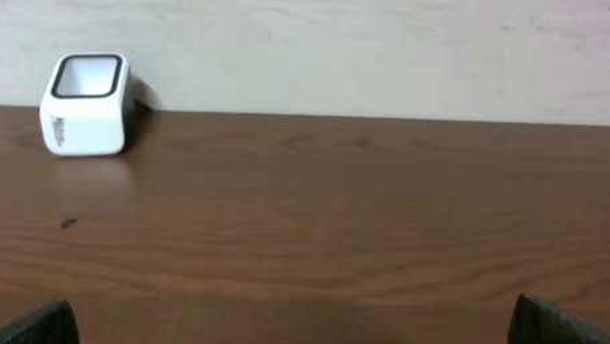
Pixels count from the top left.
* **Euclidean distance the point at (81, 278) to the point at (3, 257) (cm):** 7
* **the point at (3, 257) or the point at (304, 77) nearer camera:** point at (3, 257)
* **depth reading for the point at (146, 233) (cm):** 37
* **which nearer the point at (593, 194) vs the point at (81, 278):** point at (81, 278)
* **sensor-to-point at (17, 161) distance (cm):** 47
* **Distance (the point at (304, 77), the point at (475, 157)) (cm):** 24
